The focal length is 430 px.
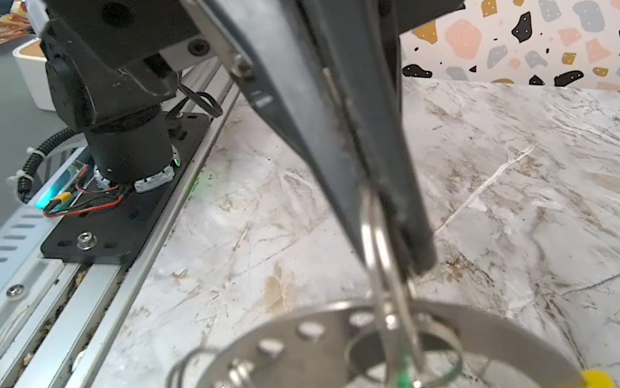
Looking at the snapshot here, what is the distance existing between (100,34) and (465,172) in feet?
1.304

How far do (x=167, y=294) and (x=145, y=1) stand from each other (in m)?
0.282

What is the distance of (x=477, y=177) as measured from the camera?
0.438 metres

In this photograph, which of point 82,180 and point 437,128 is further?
point 437,128

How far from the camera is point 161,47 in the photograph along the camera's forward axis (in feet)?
0.388

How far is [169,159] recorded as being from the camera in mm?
436

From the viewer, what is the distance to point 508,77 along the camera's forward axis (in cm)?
65.9

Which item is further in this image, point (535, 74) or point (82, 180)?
point (535, 74)

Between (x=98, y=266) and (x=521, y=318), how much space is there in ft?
1.084

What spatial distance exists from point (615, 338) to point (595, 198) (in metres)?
0.161

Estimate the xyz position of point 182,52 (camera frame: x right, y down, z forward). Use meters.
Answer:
(-0.034, -0.038, 0.129)

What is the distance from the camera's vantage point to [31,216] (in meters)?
0.427

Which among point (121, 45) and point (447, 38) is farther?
point (447, 38)

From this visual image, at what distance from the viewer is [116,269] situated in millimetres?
379

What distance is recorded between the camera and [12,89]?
589 mm

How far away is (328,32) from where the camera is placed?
0.064 m

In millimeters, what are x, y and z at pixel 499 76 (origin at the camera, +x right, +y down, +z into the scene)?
(315, -182, 661)
